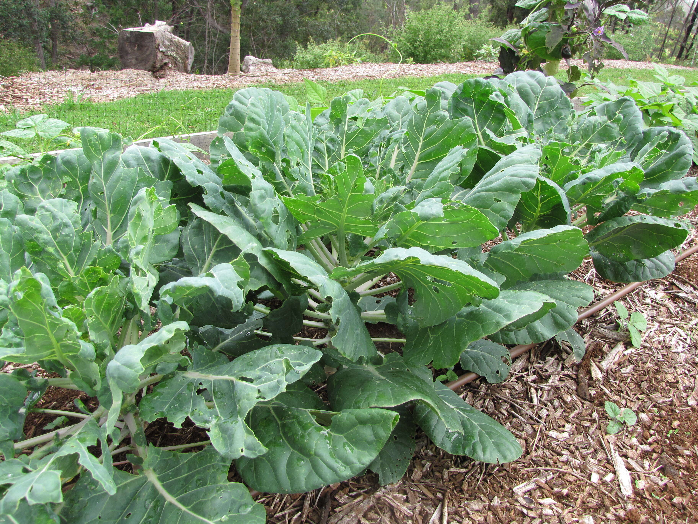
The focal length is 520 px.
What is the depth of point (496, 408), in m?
1.03
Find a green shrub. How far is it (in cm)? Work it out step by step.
Position in the image: (331, 55)
Endpoints: (279, 61), (386, 55)
Size in the image = √((386 − 279)² + (61 − 55)²) = 107 px
Physical size ≈ 102.0 cm
Distance = focal length × physical size ÷ size in the image = 520 × 102.0 ÷ 107 = 495.7 cm
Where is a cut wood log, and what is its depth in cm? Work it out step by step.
Position in the image: (154, 49)
Endpoints: (118, 42), (193, 56)
Size in the image = √((193 − 118)² + (56 − 42)²) = 76 px
Physical size ≈ 56.6 cm
Distance = focal length × physical size ÷ size in the image = 520 × 56.6 ÷ 76 = 387.3 cm
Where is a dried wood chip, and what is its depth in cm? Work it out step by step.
Position in the image: (621, 473)
Endpoints: (611, 444), (630, 497)
Size in the image = √((630 − 611)² + (497 − 444)²) = 56 px
Physical size ≈ 10.2 cm
Distance = focal length × physical size ÷ size in the image = 520 × 10.2 ÷ 56 = 94.7 cm
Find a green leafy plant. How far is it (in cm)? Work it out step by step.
Position in the image: (632, 323)
Endpoints: (617, 300), (641, 344)
Size in the image = √((641 − 617)² + (344 − 300)²) = 50 px
Physical size ≈ 11.1 cm
Distance = focal length × physical size ÷ size in the image = 520 × 11.1 ÷ 50 = 115.4 cm
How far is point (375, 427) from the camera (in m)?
0.81
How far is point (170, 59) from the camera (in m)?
3.95
